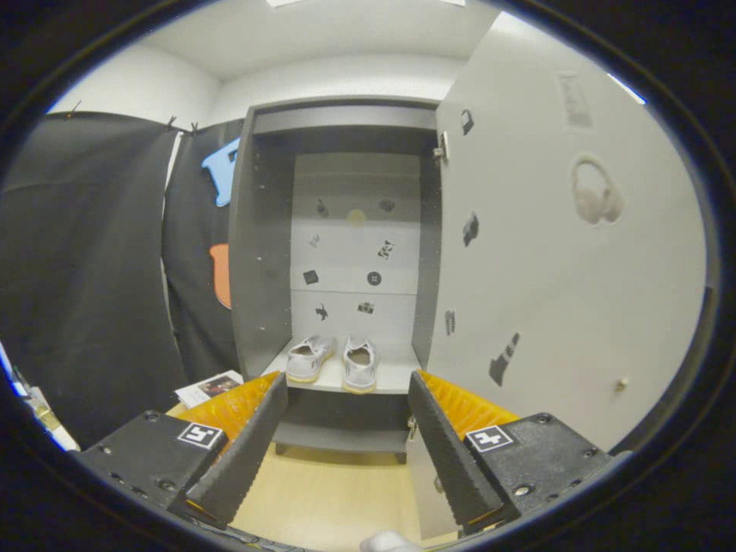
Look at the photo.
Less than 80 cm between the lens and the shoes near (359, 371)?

Yes.

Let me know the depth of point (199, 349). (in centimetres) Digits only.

89.4

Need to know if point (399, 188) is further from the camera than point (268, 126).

Yes.

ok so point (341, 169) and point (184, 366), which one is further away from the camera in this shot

point (184, 366)

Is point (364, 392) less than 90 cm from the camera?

Yes.

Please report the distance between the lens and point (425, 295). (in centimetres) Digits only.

56.2

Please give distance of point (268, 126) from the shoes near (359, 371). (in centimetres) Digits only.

57.3

